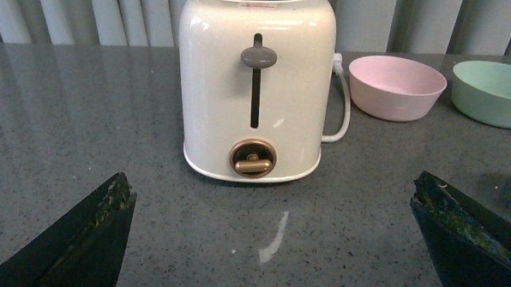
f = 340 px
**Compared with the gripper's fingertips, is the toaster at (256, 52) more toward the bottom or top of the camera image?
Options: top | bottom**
top

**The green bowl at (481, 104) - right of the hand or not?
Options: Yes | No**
Yes

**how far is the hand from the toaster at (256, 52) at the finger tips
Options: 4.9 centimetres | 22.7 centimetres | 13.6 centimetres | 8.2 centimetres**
13.6 centimetres

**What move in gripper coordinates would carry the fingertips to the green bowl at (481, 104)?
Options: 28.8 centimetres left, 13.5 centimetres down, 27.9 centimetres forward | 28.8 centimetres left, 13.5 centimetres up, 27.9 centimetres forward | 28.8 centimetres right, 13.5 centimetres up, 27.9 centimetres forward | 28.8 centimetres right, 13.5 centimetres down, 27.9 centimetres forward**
28.8 centimetres right, 13.5 centimetres down, 27.9 centimetres forward

